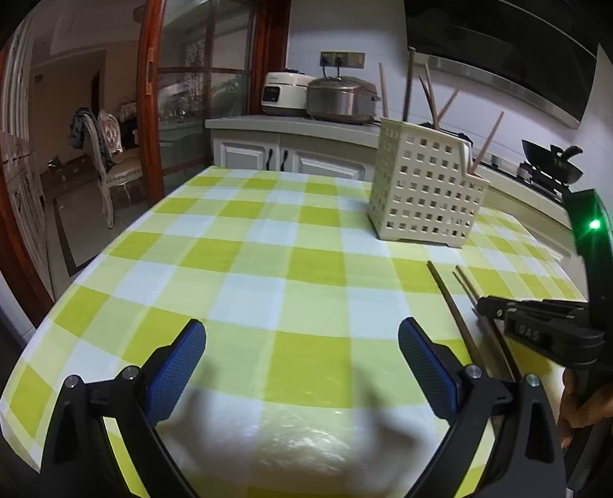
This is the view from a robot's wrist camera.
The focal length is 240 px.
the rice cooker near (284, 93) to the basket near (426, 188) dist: 971 millimeters
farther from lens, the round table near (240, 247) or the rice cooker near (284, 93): the rice cooker
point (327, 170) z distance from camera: 771 millimeters
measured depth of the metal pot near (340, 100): 806 millimeters
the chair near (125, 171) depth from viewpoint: 1545 millimeters
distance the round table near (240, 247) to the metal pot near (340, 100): 813 millimeters
